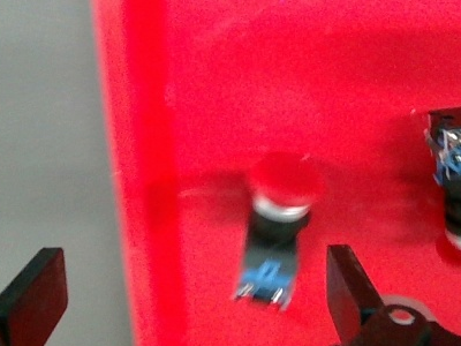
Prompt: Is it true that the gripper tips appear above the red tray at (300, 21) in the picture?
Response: No.

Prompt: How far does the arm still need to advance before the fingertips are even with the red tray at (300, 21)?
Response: 6.6 centimetres.

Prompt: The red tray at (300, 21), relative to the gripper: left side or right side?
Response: Right.

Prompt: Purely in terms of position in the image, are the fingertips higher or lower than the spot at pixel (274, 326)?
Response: Higher.

